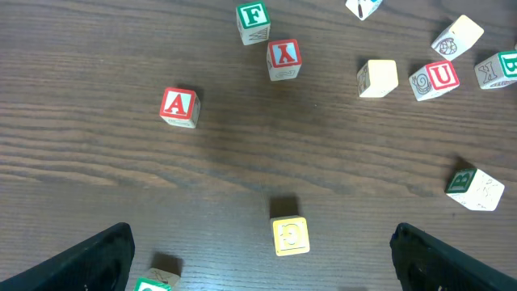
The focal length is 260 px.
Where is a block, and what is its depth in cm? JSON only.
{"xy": [460, 35], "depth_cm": 28.1}
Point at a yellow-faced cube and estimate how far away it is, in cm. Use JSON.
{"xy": [287, 226], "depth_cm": 23.2}
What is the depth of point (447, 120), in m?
0.293
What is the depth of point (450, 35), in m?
0.285
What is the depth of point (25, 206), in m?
0.253
